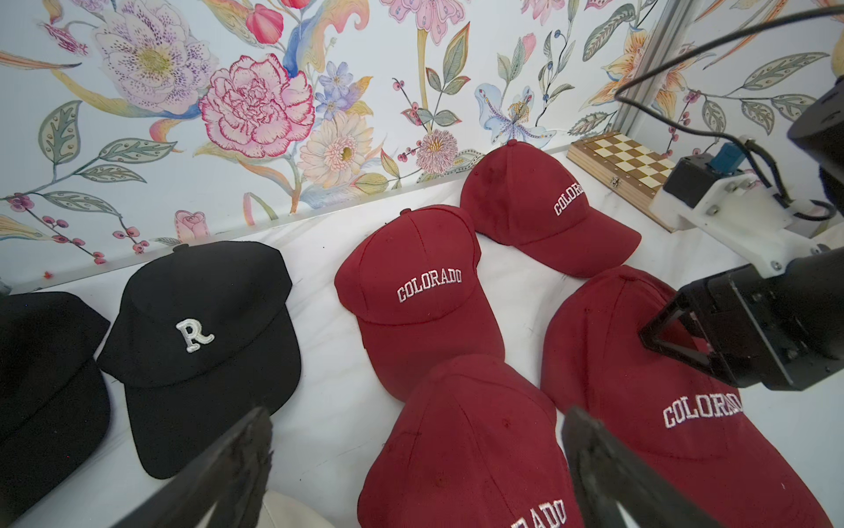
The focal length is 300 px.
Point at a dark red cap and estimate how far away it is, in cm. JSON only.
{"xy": [405, 281], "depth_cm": 32.4}
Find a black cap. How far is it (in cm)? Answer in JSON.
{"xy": [200, 350], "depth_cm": 30.0}
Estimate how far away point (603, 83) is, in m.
0.63
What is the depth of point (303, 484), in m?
0.27
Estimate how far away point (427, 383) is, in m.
0.25
